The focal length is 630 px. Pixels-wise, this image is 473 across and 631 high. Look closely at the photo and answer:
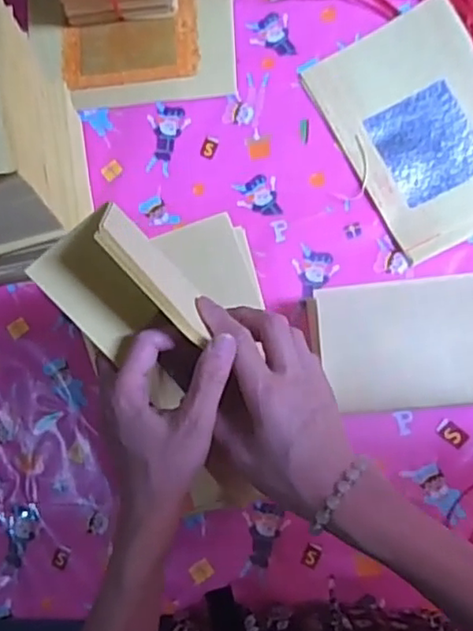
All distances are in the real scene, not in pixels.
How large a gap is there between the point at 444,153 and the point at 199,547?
1.525ft

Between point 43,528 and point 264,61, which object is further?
point 264,61

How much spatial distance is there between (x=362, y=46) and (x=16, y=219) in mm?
412

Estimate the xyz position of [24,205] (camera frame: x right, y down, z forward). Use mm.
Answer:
(-172, -88, 501)

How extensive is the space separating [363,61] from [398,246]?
20.2 cm

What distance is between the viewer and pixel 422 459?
0.622 m

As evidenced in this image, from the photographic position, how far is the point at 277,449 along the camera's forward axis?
1.282 ft

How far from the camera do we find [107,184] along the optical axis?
2.253ft

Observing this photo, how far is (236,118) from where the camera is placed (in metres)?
0.692

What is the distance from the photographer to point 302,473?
0.387 metres

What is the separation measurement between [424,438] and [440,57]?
38.8 centimetres

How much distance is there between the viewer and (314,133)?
2.245 feet

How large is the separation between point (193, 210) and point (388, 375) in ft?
0.865

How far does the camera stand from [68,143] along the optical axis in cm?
59.9

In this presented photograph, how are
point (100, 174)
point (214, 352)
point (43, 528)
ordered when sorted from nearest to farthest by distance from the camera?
point (214, 352), point (43, 528), point (100, 174)

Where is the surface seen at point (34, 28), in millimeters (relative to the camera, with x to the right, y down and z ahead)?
(-228, -320, 709)

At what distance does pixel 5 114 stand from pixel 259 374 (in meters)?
0.256

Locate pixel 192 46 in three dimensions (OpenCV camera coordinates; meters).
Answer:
(-0.050, -0.292, 0.705)

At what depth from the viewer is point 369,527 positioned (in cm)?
38.0

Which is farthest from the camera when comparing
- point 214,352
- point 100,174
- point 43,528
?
point 100,174

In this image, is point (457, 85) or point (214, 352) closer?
point (214, 352)

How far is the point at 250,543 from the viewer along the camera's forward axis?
613 millimetres

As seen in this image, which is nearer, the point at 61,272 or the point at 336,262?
the point at 61,272
